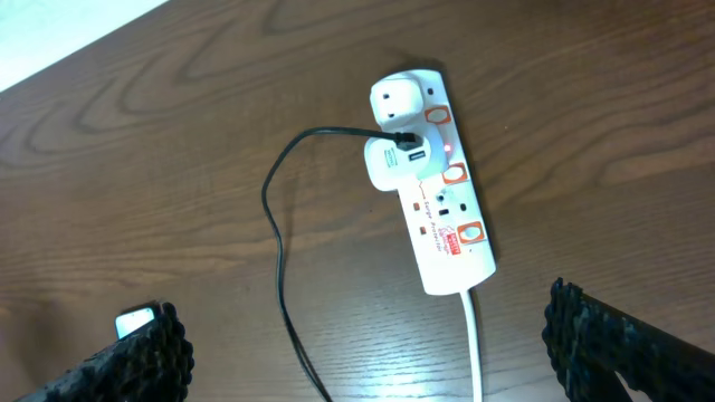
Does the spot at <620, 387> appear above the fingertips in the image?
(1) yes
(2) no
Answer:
(2)
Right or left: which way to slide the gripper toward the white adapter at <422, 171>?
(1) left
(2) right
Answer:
(2)
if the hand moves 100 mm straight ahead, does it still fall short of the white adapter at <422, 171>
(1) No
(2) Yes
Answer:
(2)
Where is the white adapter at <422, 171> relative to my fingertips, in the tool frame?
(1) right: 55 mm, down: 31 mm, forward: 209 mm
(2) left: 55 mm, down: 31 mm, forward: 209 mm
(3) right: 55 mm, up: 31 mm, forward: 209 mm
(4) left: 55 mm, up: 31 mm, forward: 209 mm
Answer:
(1)
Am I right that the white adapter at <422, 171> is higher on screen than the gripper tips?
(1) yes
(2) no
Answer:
(1)
